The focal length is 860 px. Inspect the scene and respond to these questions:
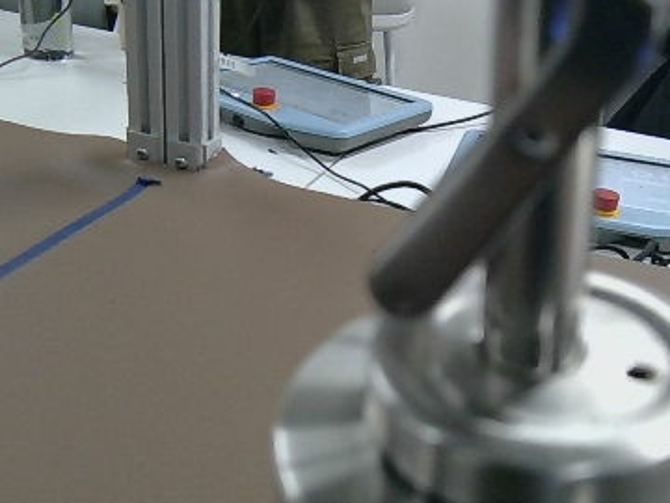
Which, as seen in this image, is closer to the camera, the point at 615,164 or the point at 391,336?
the point at 391,336

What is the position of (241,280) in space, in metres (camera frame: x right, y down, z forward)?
(-0.058, 0.018, 0.539)

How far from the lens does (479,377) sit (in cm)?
15.0

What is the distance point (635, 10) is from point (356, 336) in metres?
0.09

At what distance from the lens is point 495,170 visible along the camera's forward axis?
0.432ft

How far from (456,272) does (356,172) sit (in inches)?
33.72

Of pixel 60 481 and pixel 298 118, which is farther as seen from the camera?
pixel 298 118

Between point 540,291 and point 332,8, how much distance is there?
1.58m

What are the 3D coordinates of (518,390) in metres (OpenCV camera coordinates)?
(0.032, 0.024, 0.146)

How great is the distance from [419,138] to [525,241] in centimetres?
99.1

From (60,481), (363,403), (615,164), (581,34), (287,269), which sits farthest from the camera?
(615,164)

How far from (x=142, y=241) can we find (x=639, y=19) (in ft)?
1.60

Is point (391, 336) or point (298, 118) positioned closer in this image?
point (391, 336)

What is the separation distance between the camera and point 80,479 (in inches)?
14.61

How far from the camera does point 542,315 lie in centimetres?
14.4

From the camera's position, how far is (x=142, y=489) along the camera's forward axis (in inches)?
14.46

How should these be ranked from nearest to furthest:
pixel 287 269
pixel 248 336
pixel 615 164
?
1. pixel 248 336
2. pixel 287 269
3. pixel 615 164

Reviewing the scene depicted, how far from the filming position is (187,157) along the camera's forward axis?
67.2 centimetres

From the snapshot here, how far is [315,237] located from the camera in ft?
1.98

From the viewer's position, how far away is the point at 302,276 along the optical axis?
1.807 feet

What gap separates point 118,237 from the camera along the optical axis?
0.58 m

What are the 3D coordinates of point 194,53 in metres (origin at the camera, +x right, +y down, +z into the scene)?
(-0.099, -0.141, 0.637)

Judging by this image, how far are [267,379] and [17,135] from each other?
39.3 cm
